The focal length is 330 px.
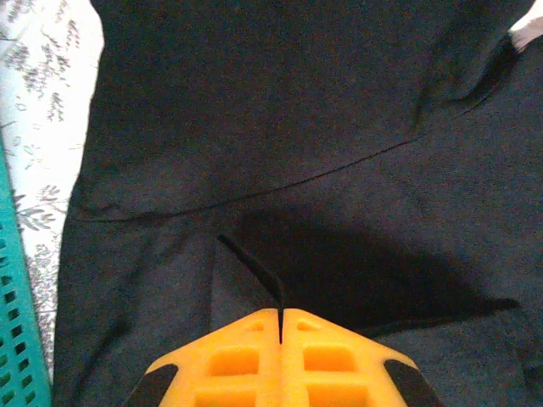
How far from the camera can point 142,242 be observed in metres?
0.19

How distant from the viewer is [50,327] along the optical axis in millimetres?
213

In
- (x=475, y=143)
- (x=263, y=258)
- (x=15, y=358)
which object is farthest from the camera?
(x=15, y=358)

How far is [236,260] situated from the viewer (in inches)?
6.68

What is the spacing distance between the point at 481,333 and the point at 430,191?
0.215 feet

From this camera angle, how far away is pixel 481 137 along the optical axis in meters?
0.14

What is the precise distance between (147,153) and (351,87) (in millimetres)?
113

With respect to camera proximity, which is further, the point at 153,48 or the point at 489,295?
the point at 153,48

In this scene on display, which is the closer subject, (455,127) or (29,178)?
(455,127)

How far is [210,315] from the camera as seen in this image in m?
0.18

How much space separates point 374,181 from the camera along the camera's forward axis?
0.513ft

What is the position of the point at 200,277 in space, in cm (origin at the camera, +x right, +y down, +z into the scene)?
(-4.1, 4.1, 18.2)

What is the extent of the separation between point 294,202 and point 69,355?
172 millimetres

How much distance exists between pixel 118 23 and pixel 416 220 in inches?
7.21

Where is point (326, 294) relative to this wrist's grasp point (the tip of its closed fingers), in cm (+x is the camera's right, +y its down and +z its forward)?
(2.4, 1.1, 7.2)

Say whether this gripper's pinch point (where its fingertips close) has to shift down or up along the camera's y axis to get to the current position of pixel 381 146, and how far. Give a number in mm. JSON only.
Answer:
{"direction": "up", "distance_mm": 61}

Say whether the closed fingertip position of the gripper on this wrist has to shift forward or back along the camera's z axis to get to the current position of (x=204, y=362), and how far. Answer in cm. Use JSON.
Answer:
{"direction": "back", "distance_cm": 2.7}

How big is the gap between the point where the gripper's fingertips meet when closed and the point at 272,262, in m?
0.08

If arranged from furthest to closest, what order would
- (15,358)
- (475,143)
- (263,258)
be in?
(15,358), (263,258), (475,143)

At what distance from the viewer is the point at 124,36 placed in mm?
175

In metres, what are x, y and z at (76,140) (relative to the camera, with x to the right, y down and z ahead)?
(-0.115, -0.037, 0.191)

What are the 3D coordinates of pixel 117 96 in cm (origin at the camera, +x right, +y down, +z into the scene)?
(-8.6, -5.9, 18.0)

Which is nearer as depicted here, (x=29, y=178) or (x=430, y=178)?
(x=430, y=178)

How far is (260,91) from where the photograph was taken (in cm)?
16.3

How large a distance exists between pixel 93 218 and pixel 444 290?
0.19m

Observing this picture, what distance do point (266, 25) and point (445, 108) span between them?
0.301 ft

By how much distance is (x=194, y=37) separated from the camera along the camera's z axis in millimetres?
167
